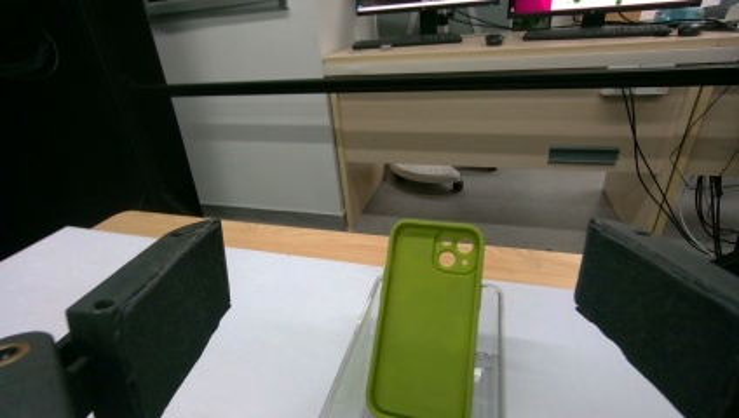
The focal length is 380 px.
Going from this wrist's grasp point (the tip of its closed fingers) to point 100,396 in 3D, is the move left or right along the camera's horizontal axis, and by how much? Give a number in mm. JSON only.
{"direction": "left", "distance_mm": 52}

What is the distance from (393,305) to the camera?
302 millimetres

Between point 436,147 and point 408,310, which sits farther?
point 436,147

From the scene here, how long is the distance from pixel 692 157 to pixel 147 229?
59.47 inches

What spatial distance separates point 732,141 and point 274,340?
1.454 m

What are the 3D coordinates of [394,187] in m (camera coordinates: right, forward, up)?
(0.144, 2.096, 0.117)

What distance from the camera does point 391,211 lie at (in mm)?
1863

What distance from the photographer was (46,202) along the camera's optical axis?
130.4 cm

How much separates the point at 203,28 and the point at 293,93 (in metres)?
0.629

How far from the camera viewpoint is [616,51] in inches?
43.21

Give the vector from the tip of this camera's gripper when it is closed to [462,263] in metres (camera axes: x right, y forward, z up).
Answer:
(0.066, 0.189, -0.038)

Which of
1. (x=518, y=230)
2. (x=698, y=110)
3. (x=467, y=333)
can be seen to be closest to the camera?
(x=467, y=333)

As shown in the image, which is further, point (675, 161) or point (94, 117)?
point (94, 117)

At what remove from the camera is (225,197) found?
6.129 feet

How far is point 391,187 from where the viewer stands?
6.885ft

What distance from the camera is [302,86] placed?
44.59 inches

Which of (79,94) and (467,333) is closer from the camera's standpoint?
(467,333)

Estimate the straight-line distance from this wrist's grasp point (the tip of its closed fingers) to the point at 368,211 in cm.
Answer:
177.1

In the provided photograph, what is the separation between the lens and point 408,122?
4.674 ft

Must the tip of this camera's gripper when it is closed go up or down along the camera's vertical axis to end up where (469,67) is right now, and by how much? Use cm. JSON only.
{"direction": "up", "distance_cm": 46.7}

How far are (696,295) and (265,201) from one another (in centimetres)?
182.8

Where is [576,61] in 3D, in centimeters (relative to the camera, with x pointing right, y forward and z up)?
(62.3, 113.0, 44.1)

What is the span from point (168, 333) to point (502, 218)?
1769 millimetres

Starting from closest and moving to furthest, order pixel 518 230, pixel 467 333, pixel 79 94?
pixel 467 333
pixel 79 94
pixel 518 230

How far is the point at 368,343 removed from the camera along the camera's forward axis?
290 mm

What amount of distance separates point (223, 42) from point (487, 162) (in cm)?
111.3

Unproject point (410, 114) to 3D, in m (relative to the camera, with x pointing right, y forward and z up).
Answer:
(0.155, 1.405, 0.350)
